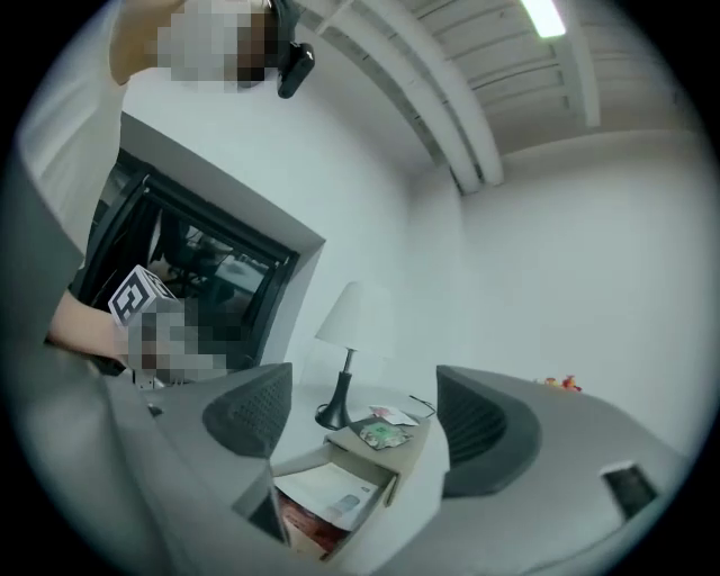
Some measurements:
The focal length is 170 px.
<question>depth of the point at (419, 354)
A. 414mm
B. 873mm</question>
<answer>B. 873mm</answer>
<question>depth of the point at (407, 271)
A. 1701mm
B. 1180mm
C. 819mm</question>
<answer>B. 1180mm</answer>
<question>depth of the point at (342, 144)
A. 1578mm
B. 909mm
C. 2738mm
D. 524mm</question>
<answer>B. 909mm</answer>
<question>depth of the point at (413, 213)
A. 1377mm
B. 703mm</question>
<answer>A. 1377mm</answer>
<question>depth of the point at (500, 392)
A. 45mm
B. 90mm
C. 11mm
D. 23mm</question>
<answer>A. 45mm</answer>
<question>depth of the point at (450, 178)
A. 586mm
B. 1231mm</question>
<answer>B. 1231mm</answer>
